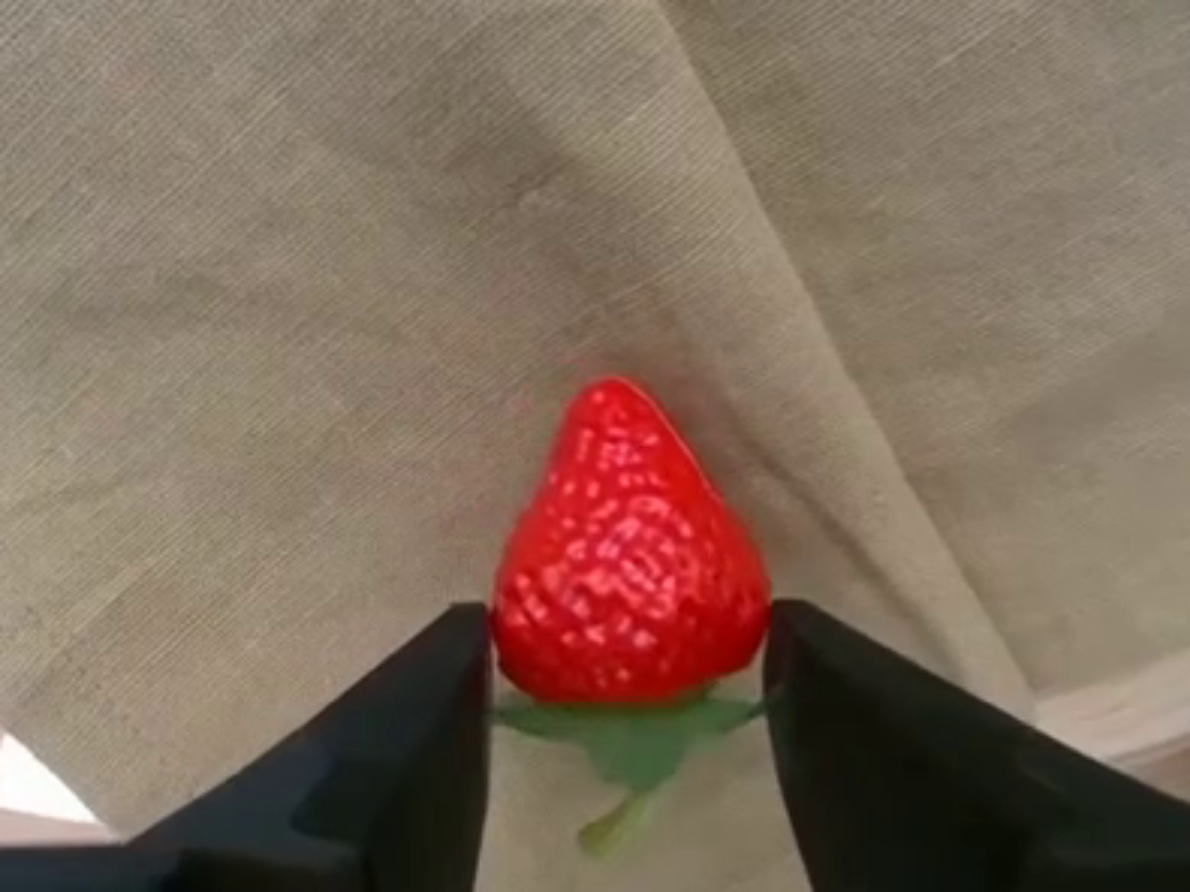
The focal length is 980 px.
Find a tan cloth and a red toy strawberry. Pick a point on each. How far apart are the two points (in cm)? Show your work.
Tan cloth: pixel (140, 236), depth: about 9.7 cm
Red toy strawberry: pixel (634, 598), depth: about 9.8 cm
Gap across the image: about 6.1 cm
Depth gap = 9.8 - 9.7 = 0.1 cm
Distance = sqrt(gap across the image^2 + depth gap^2) = sqrt(6.1^2 + 0.1^2) = 6.1 cm
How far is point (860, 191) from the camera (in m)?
0.101
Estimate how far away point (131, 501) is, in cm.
12.3
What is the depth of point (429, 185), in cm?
9.6
